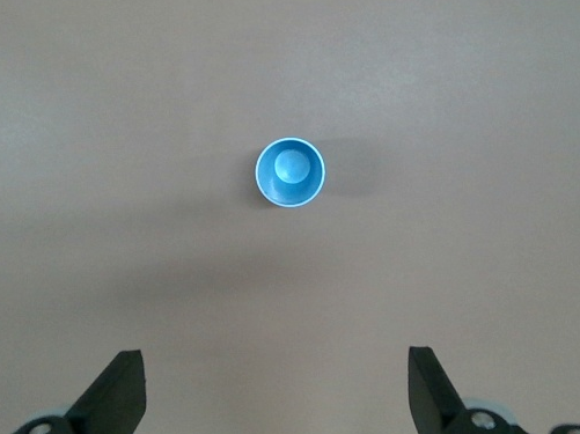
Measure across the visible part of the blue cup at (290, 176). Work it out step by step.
Real span: about 8.7 cm
Endpoints: (290, 138), (290, 206)
Span in the image = 206 - 138 = 68 px
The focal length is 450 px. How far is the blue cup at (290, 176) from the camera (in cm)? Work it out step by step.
Depth = focal length * real span / span in the image = 450 * 8.7 / 68 = 57.6 cm
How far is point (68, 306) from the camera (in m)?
0.635
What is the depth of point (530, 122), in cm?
59.4
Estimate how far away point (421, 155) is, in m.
0.604
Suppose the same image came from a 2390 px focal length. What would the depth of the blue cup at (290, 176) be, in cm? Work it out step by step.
Depth = focal length * real span / span in the image = 2390 * 8.7 / 68 = 305.8 cm
